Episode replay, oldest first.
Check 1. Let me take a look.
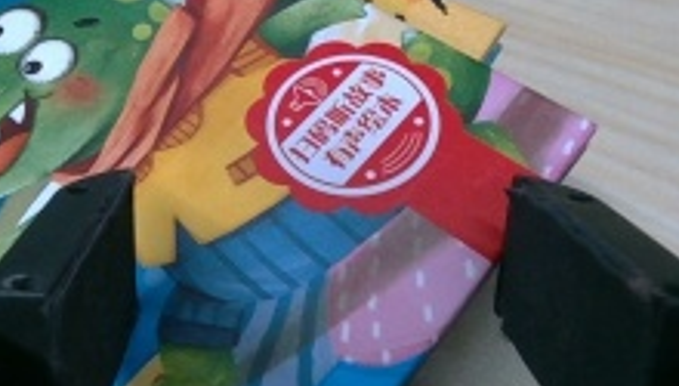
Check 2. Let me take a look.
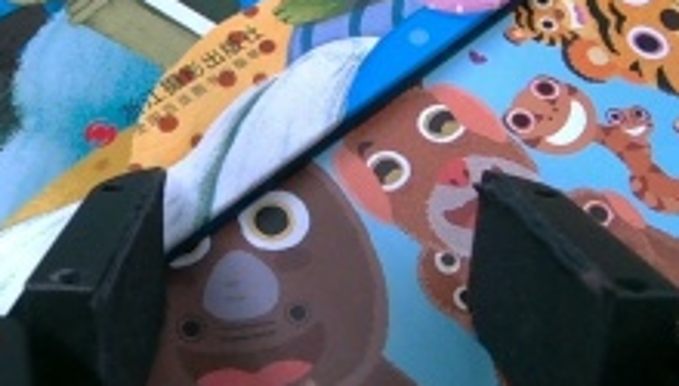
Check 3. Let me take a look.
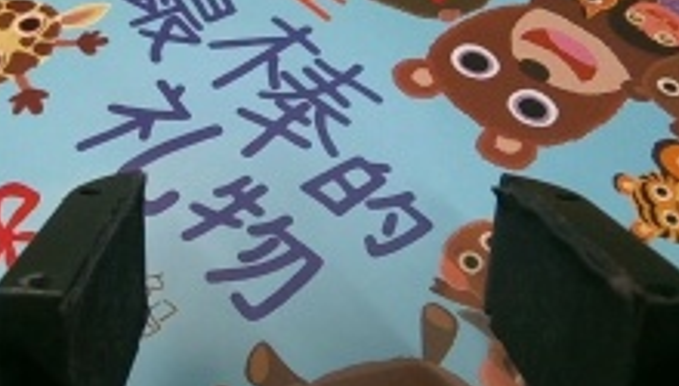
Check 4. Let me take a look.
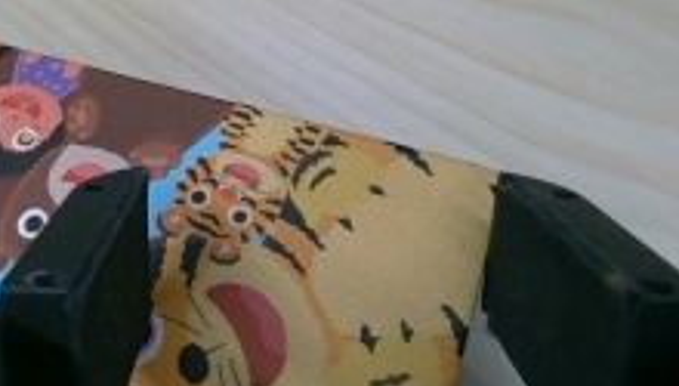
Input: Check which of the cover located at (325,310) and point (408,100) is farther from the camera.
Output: Point (408,100).
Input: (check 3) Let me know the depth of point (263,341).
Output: 120 mm.
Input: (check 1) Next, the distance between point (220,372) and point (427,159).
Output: 44 mm.
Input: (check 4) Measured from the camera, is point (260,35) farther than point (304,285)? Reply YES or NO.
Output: YES.
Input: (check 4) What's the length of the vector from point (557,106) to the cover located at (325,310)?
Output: 87 mm.
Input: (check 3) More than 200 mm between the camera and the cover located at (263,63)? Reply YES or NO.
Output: NO.
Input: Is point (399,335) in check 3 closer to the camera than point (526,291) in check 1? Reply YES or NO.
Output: NO.
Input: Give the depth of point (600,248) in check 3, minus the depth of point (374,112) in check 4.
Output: -81 mm.
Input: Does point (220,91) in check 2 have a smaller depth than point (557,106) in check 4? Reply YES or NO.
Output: YES.
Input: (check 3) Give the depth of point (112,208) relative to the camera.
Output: 77 mm.
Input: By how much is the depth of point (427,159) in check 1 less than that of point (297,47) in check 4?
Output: 61 mm.
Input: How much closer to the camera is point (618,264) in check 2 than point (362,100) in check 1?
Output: 40 mm.
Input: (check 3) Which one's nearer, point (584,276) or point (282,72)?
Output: Point (584,276).
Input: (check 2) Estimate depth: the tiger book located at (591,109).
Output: 134 mm.
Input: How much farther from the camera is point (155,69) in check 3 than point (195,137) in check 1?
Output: 46 mm.
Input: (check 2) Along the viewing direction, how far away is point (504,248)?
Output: 87 mm.
